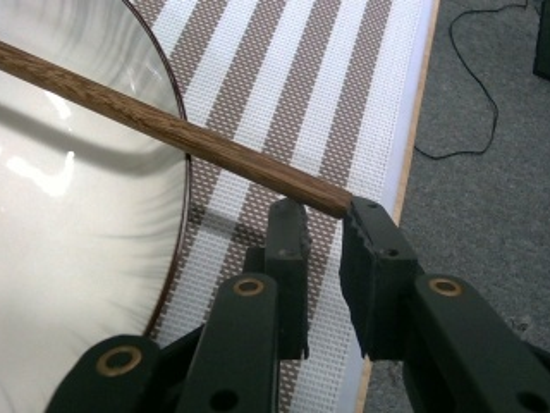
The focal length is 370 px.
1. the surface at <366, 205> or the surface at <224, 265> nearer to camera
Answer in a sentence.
The surface at <366, 205> is closer.
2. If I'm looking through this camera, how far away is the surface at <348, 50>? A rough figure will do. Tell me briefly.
Roughly 16 cm.
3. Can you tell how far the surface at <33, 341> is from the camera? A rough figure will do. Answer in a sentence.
The camera is 10 cm from the surface at <33, 341>.
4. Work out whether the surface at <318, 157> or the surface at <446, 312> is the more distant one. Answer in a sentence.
That would be the surface at <318, 157>.
